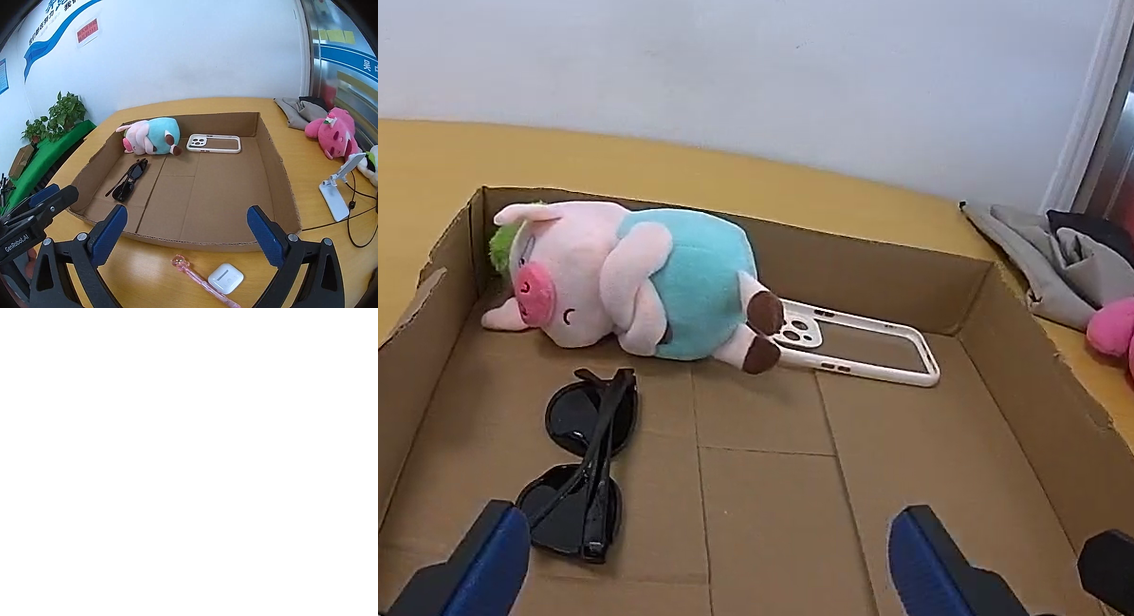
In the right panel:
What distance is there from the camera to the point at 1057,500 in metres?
0.359

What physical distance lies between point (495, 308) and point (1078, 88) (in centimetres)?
101.9

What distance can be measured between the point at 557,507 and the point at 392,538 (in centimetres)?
8.6

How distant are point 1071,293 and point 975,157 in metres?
0.384

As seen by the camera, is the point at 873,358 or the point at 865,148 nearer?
the point at 873,358

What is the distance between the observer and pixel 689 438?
34.2cm

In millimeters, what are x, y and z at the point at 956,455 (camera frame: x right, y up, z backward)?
(144, -101, -388)

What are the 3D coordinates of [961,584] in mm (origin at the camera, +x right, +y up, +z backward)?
(34, -44, -83)

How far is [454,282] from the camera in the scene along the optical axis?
34.9 cm

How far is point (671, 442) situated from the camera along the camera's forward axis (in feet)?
1.098

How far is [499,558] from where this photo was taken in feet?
0.288

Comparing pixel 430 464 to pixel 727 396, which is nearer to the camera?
pixel 430 464

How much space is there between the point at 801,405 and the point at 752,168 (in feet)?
1.755

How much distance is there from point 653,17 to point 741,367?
2.046 feet

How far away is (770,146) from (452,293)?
2.150 feet

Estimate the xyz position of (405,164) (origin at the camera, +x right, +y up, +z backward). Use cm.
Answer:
(-43.1, 18.9, -62.1)

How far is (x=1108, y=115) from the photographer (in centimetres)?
92.3

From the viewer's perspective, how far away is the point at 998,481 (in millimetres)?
374

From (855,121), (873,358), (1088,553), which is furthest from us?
(855,121)

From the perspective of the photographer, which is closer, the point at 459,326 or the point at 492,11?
the point at 459,326

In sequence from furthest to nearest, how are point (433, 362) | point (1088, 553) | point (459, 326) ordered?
point (459, 326) → point (433, 362) → point (1088, 553)

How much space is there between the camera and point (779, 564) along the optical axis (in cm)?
28.0

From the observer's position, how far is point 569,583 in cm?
23.8
